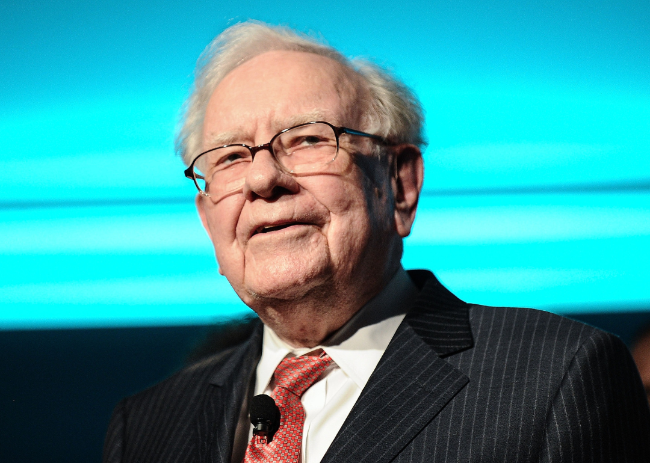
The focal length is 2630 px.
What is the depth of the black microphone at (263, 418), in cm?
177.9
